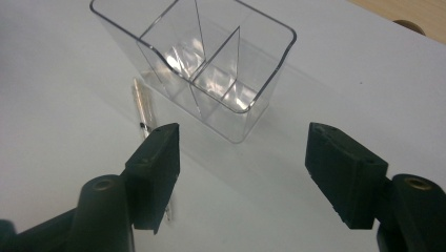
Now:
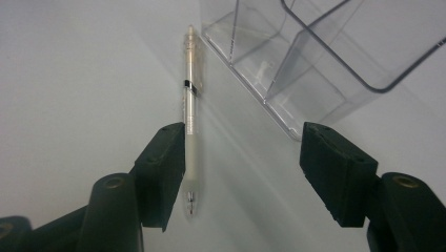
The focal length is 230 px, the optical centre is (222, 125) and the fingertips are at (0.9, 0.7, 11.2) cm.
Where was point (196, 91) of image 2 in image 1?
[150, 129]
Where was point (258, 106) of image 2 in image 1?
[201, 125]
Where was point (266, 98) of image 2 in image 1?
[204, 118]
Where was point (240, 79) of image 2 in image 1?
[182, 108]
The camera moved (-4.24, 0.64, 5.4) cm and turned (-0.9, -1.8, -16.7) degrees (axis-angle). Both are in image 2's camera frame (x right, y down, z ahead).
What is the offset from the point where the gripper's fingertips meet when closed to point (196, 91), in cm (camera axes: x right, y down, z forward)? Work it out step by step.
Same point in image 1: (150, 129)
Lens distortion: small
Without the rotation = (150, 129) rotated by (0.9, 1.8, 16.7) degrees = (160, 106)
Parallax in x = 160 - 196 = -36 px
Pixels from centre = 160 - 222 = -62 px
Depth = (focal length · move right - pixels from centre · move ahead) / parallax = (230 · (-4.24) - (-62) · 5.4) / (-36) = (-975.2 - (-334.8)) / (-36) = -640.4 / (-36) = 17.8 cm
Right of the camera = (x - centre x) · depth / focal length = (196 - 222) · 17.8 / 230 = -2.0 cm
Down from the camera = (y - centre y) · depth / focal length = (91 - 125) · 17.8 / 230 = -2.6 cm
From the fingertips = (right, down, depth) - fingertips = (-2.0, -2.6, 17.8) - (0.9, 0.7, 11.2) = (-2.9, -3.3, 6.6) cm
Between the fingers? no
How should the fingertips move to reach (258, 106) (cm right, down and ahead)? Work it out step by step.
Same point in image 1: (201, 125)
Lens distortion: small
Without the rotation = (201, 125) rotated by (0.9, 1.8, 16.7) degrees = (210, 116)
Parallax in x = 210 - 258 = -48 px
Pixels from centre = 210 - 222 = -12 px
Depth = (focal length · move right - pixels from centre · move ahead) / parallax = (230 · (-4.24) - (-12) · 5.4) / (-48) = (-975.2 - (-64.8)) / (-48) = -910.4 / (-48) = 19.0 cm
Right of the camera = (x - centre x) · depth / focal length = (258 - 222) · 19.0 / 230 = 3.0 cm
Down from the camera = (y - centre y) · depth / focal length = (106 - 125) · 19.0 / 230 = -1.6 cm
From the fingertips = (right, down, depth) - fingertips = (3.0, -1.6, 19.0) - (0.9, 0.7, 11.2) = (2.1, -2.3, 7.8) cm
Between the fingers? no
